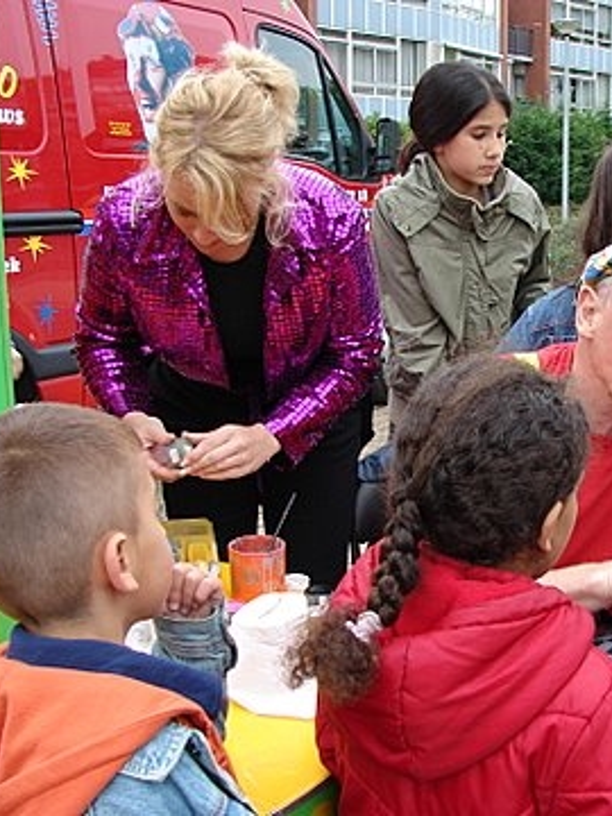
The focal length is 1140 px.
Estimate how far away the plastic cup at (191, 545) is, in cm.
217.5
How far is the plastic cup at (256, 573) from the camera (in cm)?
215.6
